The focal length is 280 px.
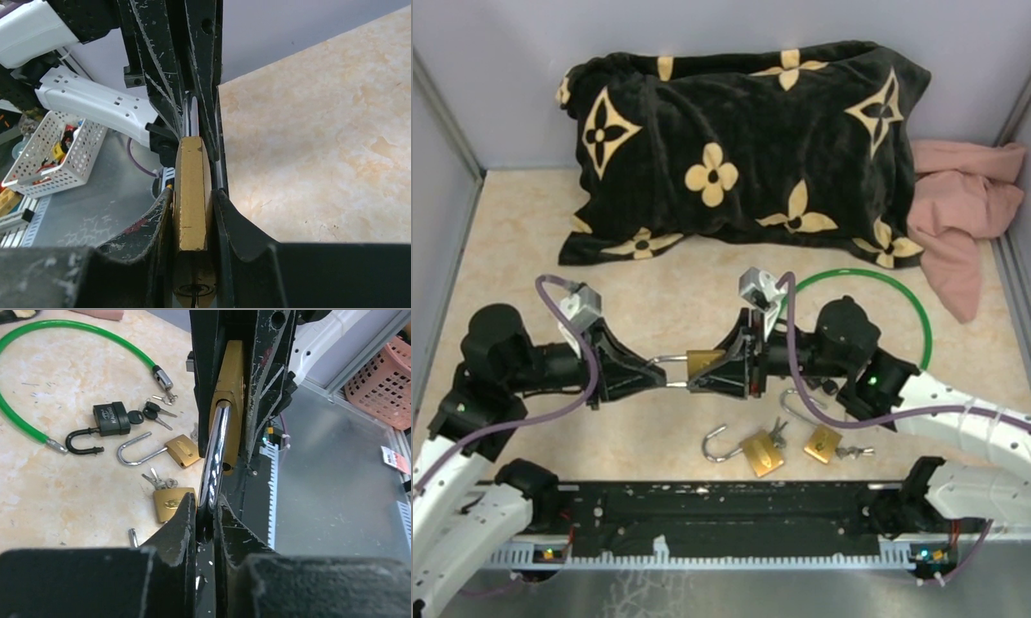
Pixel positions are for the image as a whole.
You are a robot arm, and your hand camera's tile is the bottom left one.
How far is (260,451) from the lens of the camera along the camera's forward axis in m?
0.572

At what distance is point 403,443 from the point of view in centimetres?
85.5

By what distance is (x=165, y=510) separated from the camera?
1.342 ft

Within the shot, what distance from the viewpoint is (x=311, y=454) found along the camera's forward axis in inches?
25.11

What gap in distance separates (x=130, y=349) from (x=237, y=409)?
0.518 m

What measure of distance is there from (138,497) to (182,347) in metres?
0.421

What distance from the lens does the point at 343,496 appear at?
0.601 meters

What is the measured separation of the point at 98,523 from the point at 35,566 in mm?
368

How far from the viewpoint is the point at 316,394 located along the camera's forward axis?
2.637 feet

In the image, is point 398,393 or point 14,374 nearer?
point 14,374

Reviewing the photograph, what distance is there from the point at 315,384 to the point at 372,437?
0.747 feet

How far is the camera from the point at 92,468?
1.354 ft

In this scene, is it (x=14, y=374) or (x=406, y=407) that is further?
(x=406, y=407)

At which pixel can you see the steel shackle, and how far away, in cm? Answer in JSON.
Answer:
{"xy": [215, 454], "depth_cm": 13.5}

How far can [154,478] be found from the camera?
0.443 meters

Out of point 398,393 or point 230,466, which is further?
point 398,393

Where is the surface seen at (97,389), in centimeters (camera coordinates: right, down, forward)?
(-19.3, -13.4, 49.7)

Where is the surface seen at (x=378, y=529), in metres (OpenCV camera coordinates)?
(0.370, 0.141, 0.587)
